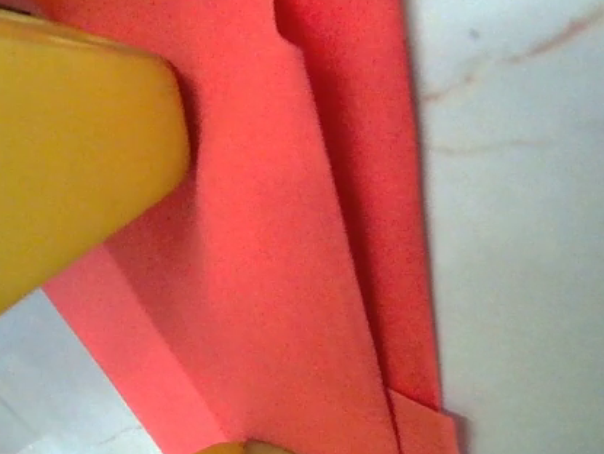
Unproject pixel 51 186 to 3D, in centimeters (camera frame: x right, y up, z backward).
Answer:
(-2.7, 0.4, -5.9)

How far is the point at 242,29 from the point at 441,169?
0.026 meters

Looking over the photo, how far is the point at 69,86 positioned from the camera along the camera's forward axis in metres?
0.059

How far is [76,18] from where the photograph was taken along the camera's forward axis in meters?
0.081

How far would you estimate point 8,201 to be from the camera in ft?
0.181

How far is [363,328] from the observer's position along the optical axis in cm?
6.5

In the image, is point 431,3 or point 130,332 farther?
point 130,332

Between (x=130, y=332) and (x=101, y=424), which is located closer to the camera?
(x=130, y=332)

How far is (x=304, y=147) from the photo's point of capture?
62 millimetres

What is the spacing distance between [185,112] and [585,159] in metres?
0.045

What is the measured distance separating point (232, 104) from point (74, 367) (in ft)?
0.327

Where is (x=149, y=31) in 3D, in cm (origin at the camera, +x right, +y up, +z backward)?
(-1.9, 2.5, -7.2)

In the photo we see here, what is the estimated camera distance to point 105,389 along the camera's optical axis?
0.128 m

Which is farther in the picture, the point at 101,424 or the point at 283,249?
the point at 101,424

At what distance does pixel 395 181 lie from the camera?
0.187ft

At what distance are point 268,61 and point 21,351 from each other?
0.145 m

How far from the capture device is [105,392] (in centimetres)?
12.9

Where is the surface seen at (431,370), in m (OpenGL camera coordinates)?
(0.014, -0.015, -0.062)

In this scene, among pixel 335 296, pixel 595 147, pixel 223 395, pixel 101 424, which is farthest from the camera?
pixel 101 424

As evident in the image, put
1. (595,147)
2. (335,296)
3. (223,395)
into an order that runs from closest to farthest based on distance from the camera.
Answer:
1. (595,147)
2. (335,296)
3. (223,395)

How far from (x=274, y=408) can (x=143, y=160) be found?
0.040 metres

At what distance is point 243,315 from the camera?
80mm
